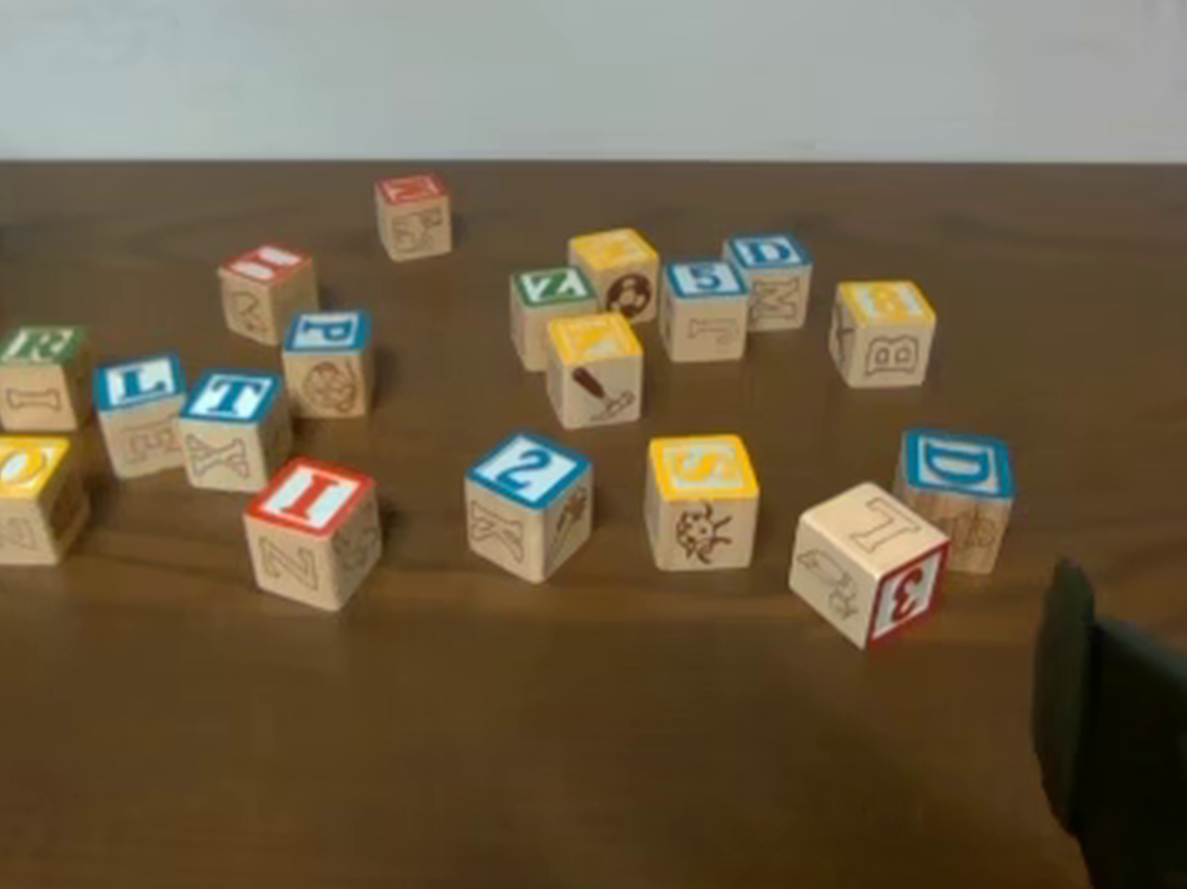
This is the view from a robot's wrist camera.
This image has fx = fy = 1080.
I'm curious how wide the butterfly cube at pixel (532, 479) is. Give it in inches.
Approx. 1.6 inches
